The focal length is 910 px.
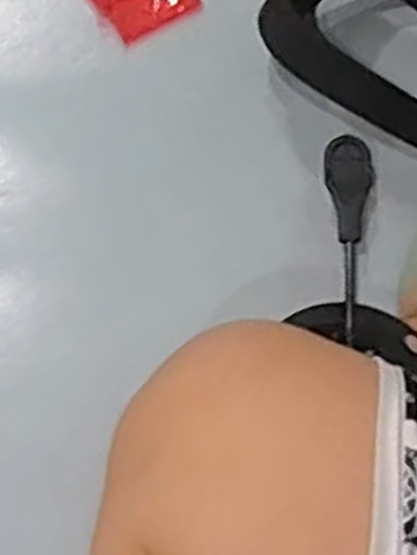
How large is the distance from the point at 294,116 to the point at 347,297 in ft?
0.466

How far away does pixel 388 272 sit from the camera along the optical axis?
614mm

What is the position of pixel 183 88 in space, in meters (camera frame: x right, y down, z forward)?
(-0.019, -0.140, 0.659)

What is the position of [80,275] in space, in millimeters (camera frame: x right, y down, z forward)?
(-95, -2, 675)

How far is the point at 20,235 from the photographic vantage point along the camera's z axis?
0.688 meters

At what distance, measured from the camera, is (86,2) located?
672 mm

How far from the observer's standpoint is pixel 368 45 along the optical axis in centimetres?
68.3

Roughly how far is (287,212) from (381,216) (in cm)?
6.5

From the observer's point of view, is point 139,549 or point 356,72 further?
point 356,72

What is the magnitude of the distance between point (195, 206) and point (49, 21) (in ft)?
0.607

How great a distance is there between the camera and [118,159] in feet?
2.216

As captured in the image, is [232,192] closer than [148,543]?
No

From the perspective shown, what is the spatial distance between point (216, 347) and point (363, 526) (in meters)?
0.111

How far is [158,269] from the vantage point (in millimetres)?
661

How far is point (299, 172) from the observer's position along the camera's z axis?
63.5 centimetres

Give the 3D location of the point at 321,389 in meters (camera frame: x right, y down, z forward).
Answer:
(0.051, 0.050, 0.422)

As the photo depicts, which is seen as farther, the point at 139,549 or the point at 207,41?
the point at 207,41

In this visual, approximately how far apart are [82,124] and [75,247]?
3.66 inches

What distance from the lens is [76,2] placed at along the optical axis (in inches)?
26.65

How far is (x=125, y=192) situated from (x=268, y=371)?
283mm

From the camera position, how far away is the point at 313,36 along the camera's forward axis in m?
0.613
